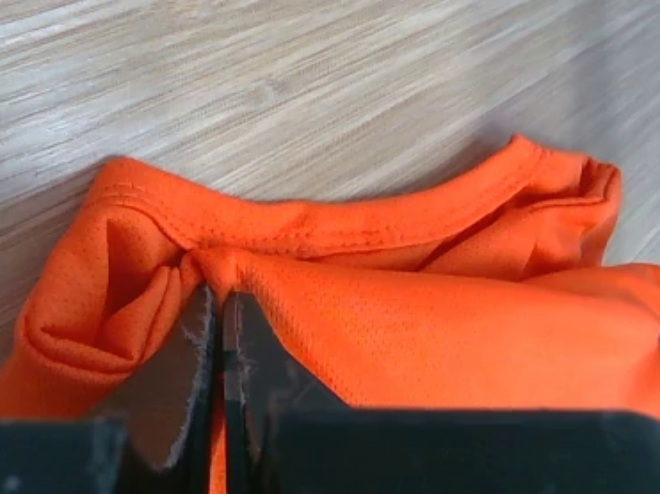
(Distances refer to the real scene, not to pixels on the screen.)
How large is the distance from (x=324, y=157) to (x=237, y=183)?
0.028 meters

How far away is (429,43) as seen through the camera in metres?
0.194

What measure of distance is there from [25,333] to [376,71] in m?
0.108

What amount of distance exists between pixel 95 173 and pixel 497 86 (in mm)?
141

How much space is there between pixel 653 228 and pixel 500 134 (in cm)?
15.2

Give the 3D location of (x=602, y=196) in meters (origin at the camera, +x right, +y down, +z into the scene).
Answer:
(0.089, -0.017, 0.244)

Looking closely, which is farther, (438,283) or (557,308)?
(557,308)

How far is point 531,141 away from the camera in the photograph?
225 mm

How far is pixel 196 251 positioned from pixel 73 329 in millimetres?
30

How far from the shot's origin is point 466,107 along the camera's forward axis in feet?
0.699

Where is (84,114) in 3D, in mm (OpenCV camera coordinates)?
(-45, -24, 122)

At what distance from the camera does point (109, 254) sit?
127 millimetres

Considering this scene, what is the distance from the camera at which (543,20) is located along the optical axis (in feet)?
0.775

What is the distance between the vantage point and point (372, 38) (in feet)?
0.578

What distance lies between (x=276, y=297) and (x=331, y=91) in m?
0.055

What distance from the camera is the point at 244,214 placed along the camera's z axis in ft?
0.493

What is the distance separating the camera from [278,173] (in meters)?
0.161

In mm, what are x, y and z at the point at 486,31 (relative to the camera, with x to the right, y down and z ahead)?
(46, -65, 212)

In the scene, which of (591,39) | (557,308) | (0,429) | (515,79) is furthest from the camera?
(591,39)

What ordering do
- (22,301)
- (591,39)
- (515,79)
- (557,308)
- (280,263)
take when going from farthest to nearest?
(591,39) > (515,79) > (557,308) > (280,263) > (22,301)

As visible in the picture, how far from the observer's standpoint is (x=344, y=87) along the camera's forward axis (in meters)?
0.172

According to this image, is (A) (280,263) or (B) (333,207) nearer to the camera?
(A) (280,263)

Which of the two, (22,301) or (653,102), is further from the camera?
(653,102)
